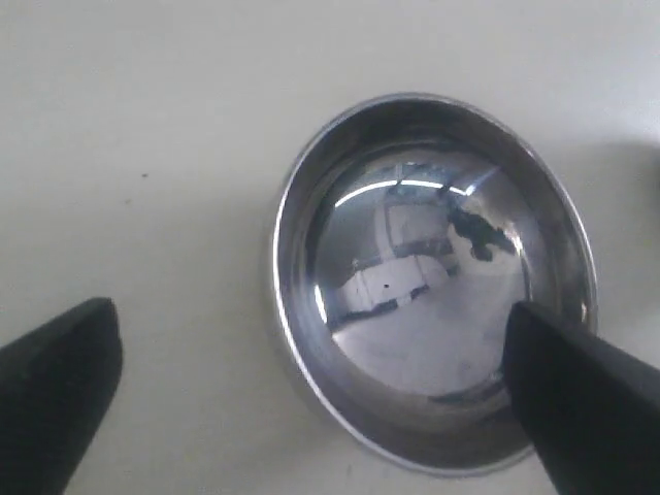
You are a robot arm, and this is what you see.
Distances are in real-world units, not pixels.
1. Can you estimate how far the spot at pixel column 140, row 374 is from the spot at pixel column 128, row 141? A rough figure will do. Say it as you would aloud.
Four inches.
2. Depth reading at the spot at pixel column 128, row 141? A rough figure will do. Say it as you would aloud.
Nine inches.
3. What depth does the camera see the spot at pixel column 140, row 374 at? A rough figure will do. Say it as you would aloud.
Eight inches.
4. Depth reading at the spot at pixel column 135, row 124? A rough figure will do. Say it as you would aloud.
Nine inches.
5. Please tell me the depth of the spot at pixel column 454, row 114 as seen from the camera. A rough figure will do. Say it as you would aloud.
Eight inches.
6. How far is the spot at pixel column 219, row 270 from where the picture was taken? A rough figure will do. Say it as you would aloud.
Nine inches.
